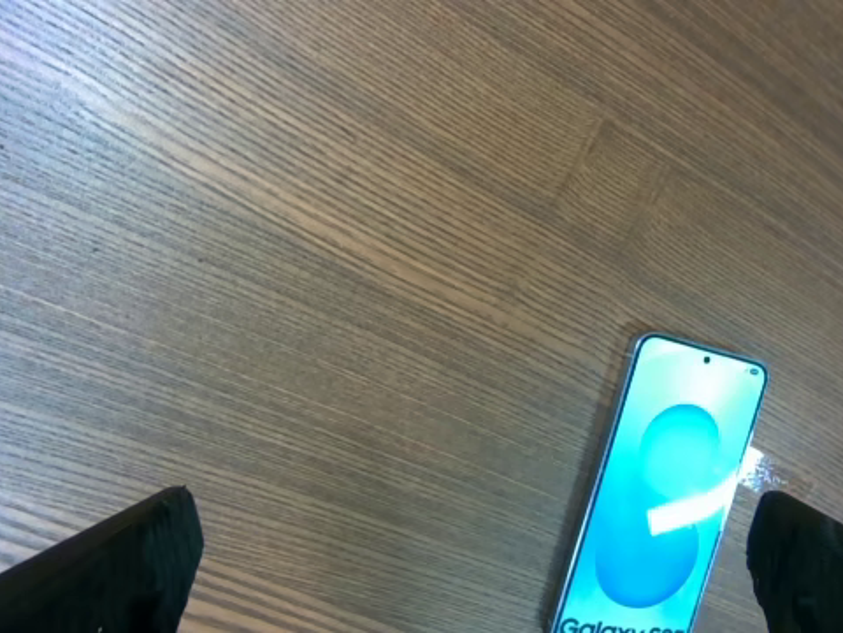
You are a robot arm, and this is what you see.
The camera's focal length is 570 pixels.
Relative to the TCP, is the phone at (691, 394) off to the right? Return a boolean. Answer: True
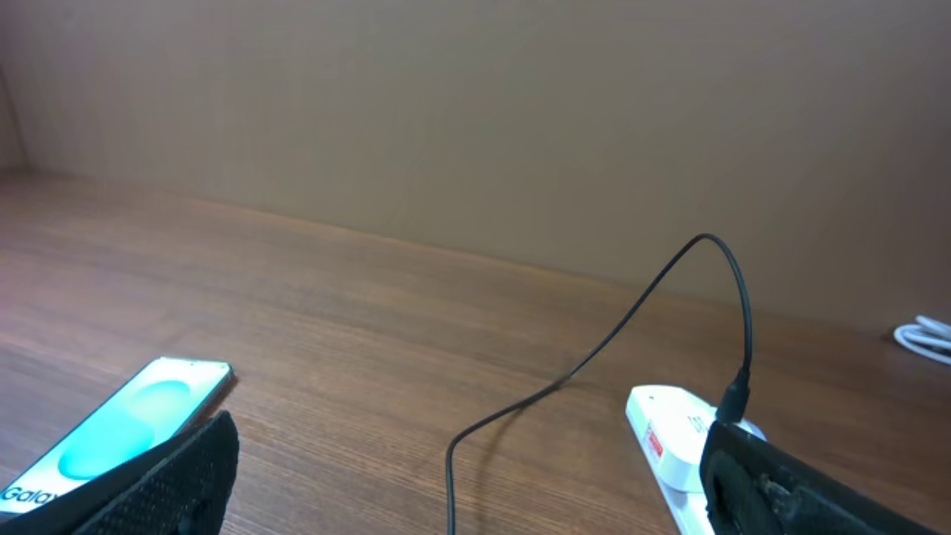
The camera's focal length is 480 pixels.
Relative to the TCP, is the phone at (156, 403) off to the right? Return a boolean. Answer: False
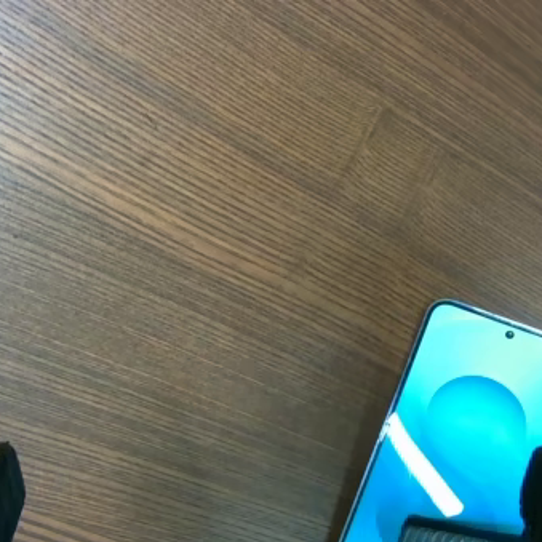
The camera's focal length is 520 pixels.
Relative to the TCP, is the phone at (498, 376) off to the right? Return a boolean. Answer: True
